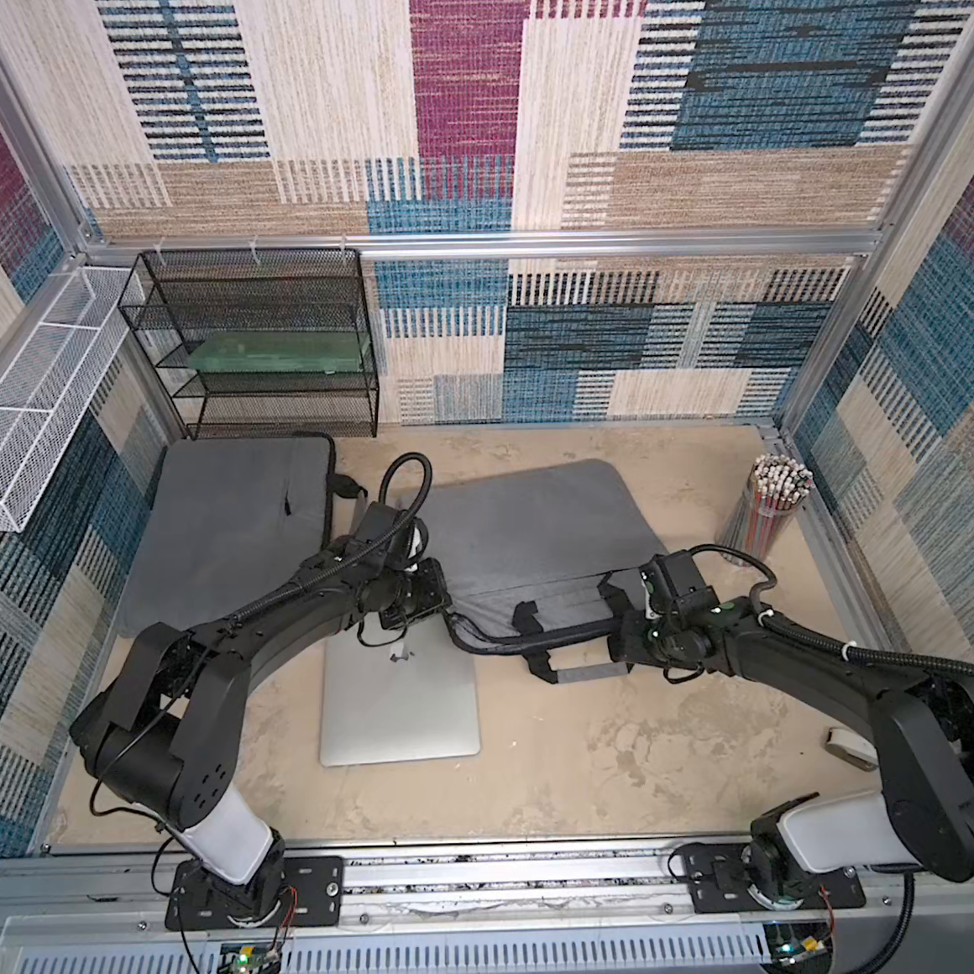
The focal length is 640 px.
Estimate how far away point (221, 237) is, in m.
0.949
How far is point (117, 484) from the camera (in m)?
1.059
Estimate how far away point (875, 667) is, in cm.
51.5
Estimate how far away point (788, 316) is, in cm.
109.8
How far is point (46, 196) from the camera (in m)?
0.866
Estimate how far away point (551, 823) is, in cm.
80.0
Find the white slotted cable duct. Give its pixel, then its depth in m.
(668, 949), 0.719 m
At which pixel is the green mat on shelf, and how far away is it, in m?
(217, 350), 1.007 m
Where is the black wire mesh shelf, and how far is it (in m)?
(246, 345), 0.997 m
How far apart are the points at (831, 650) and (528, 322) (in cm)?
72.5
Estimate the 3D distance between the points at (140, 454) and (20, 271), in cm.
38.1
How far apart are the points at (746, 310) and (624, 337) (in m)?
0.206
